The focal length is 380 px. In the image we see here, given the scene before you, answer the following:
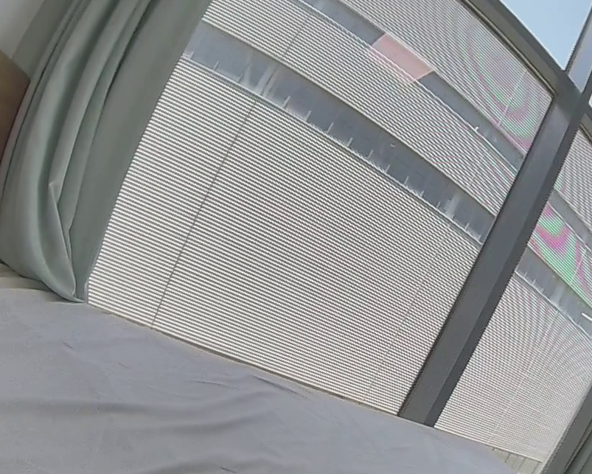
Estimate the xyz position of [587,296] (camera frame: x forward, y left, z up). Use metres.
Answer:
(1.582, -1.452, -0.208)

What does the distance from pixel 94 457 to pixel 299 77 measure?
46.46 inches

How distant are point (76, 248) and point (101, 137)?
286mm

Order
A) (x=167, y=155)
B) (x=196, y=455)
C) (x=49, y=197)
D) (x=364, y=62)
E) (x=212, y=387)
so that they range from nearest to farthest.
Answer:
(x=196, y=455) < (x=212, y=387) < (x=49, y=197) < (x=167, y=155) < (x=364, y=62)

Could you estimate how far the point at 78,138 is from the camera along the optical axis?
36.69 inches

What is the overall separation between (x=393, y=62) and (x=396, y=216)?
55.5 cm

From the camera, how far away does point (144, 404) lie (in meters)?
0.59

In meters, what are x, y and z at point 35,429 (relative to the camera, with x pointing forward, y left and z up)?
(0.388, 0.332, -0.205)

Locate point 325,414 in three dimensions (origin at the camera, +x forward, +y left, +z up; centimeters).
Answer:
(93.7, -7.0, -46.5)

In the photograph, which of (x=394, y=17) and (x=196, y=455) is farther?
(x=394, y=17)

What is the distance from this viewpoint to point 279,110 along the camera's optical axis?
123.8 centimetres

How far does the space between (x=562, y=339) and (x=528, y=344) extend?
0.26m

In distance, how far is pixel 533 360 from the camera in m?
1.49

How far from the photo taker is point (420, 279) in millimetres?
1424

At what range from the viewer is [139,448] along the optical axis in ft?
1.48

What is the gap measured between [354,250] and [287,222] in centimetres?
25.6

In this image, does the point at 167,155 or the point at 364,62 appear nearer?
the point at 167,155

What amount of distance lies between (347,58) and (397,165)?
40.3cm

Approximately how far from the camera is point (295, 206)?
4.145 feet

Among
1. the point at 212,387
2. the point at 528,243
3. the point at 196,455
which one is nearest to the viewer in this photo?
the point at 196,455

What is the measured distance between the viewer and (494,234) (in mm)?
1490

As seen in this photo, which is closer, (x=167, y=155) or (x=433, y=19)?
(x=167, y=155)

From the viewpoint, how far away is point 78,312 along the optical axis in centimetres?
89.1
